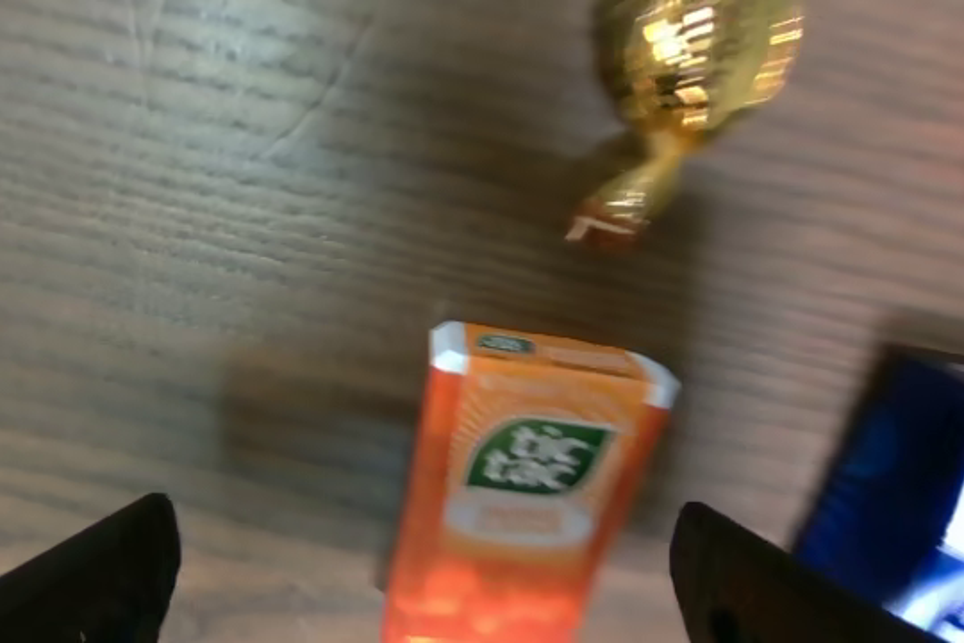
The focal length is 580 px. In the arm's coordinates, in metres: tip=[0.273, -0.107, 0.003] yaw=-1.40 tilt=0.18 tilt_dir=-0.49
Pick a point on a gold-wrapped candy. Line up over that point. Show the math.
Gold-wrapped candy: at (686, 52)
Spot straight below the gripper: (413, 537)
Error right in the image ≈ 0.037 m
Error up in the image ≈ 0.074 m
Image right, in the arm's axes = (cos(yaw), sin(yaw)) = (cos(-1.40), sin(-1.40)) = (0.170, -0.985)
Image up, in the arm's axes = (-sin(yaw), cos(yaw)) = (0.985, 0.170)
Move = error right × image right + error up × image up = 0.037 × (0.170, -0.985) + 0.074 × (0.985, 0.170) = (0.079, -0.024) m
Goal = tip + move = (0.273, -0.107) + (0.079, -0.024) = (0.352, -0.131) m
Distance to move = √(0.079² + (-0.024)²) = 0.083 m
Lined up to begin with (within 0.02 m)? 0.083 ≥ 0.02, so no
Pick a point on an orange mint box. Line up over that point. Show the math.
Orange mint box: at (541, 474)
Spot straight below the gripper: (413, 537)
Error right in the image ≈ 0.020 m
Error up in the image ≈ 0.015 m
Image right, in the arm's axes = (cos(yaw), sin(yaw)) = (cos(-1.40), sin(-1.40)) = (0.170, -0.985)
Image up, in the arm's axes = (-sin(yaw), cos(yaw)) = (0.985, 0.170)
Move = error right × image right + error up × image up = 0.020 × (0.170, -0.985) + 0.015 × (0.985, 0.170) = (0.018, -0.017) m
Goal = tip + move = (0.273, -0.107) + (0.018, -0.017) = (0.291, -0.124) m
Distance to move = √(0.018² + (-0.017)²) = 0.025 m
Lined up to begin with (within 0.02 m)? 0.025 ≥ 0.02, so no
